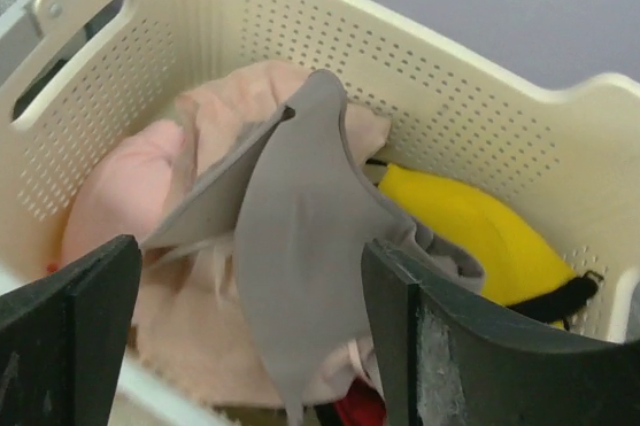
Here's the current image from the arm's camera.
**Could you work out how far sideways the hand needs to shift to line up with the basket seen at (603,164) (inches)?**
right by 8.5

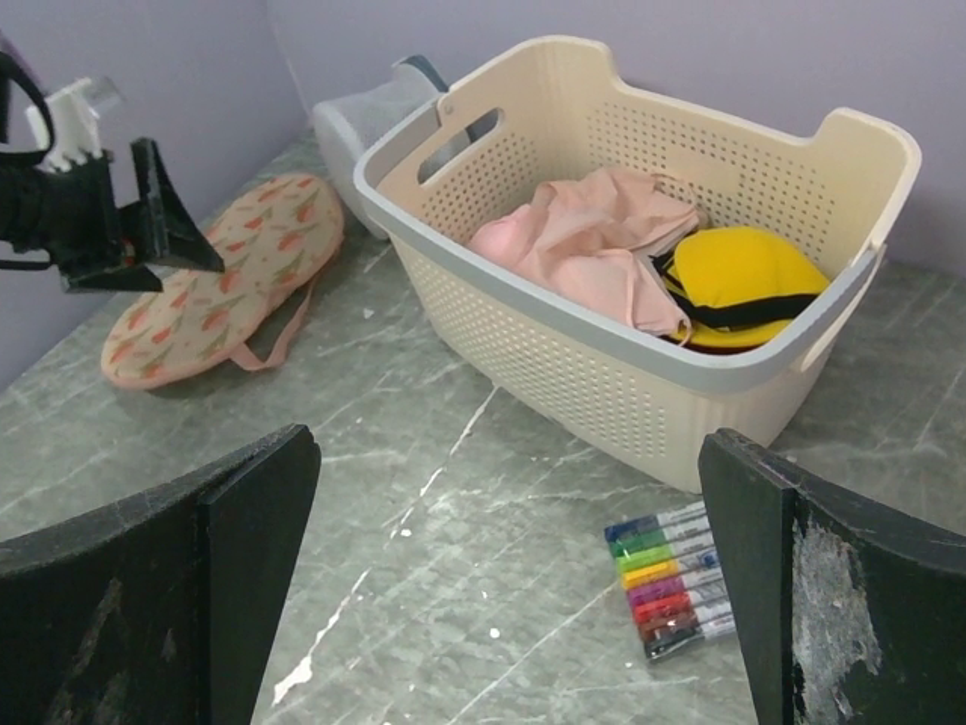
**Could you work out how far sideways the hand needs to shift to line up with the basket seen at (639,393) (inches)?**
right by 3.0

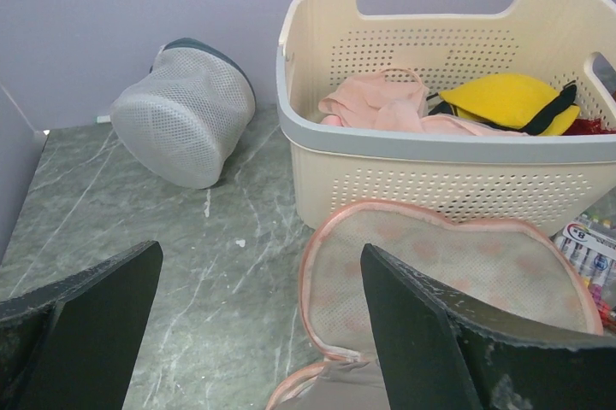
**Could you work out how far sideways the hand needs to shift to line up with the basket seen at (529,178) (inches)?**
right by 9.6

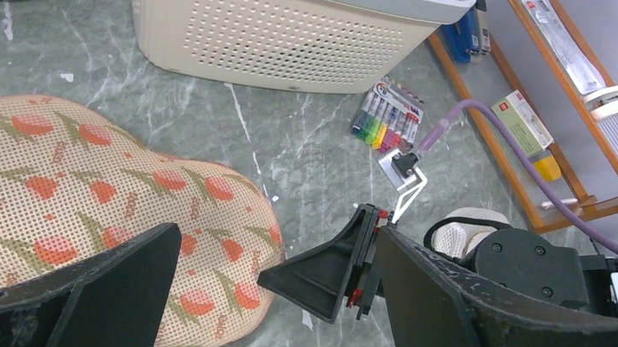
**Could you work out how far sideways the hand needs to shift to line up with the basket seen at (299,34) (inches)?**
right by 0.4

